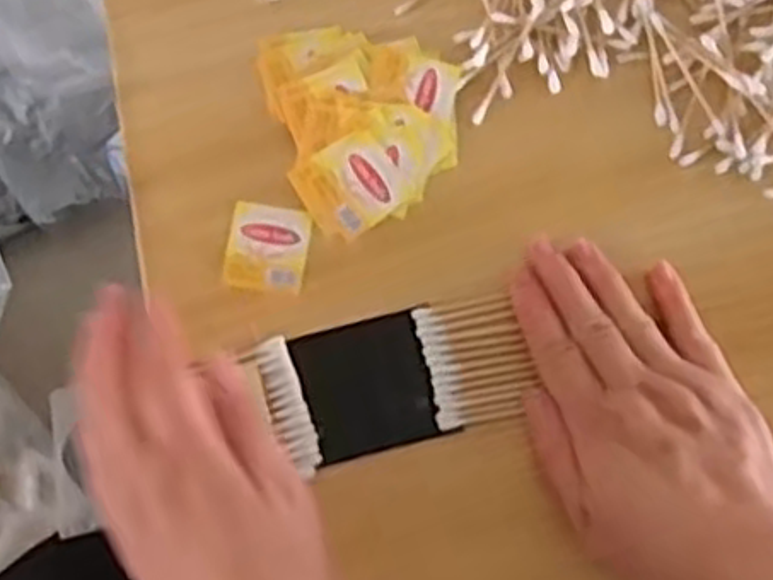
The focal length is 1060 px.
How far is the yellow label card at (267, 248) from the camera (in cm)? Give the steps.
Endpoints: (273, 206), (260, 294)
Real span ≈ 4.4 cm
Apparent span = √((273 − 260)² + (294 − 206)²) = 89 px
Distance from the camera = focal length × real span ÷ apparent span = 1060 × 4.4 ÷ 89 = 52.4 cm
